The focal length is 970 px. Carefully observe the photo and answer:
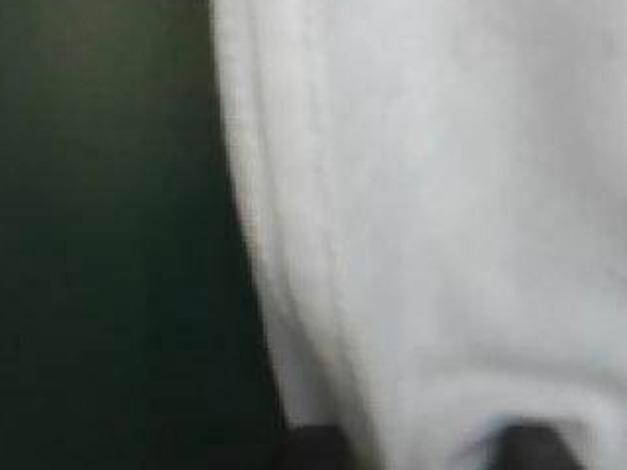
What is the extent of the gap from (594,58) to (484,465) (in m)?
0.05

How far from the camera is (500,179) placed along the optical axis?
0.10 metres

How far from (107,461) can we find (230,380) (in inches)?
0.79

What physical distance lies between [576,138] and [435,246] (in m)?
0.02

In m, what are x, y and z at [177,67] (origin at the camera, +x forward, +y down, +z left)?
(0.105, -0.018, 0.014)

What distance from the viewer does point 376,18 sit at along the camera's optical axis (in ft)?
0.32

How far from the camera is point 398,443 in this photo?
110 mm

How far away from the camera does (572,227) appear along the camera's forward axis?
0.335 feet

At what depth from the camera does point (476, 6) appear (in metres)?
0.10

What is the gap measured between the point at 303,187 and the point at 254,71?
0.01 meters

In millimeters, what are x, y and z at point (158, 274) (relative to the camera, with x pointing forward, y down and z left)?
(115, 5, 18)

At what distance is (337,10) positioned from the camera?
3.83 inches

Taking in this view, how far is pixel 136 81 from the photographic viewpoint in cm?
10.6

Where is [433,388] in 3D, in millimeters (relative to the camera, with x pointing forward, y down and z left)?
(109, 17, -14)

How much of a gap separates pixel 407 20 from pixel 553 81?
0.053ft

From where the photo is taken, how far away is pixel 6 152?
0.11 metres

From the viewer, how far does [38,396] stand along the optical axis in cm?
12.3

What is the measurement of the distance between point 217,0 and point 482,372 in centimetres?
4.9
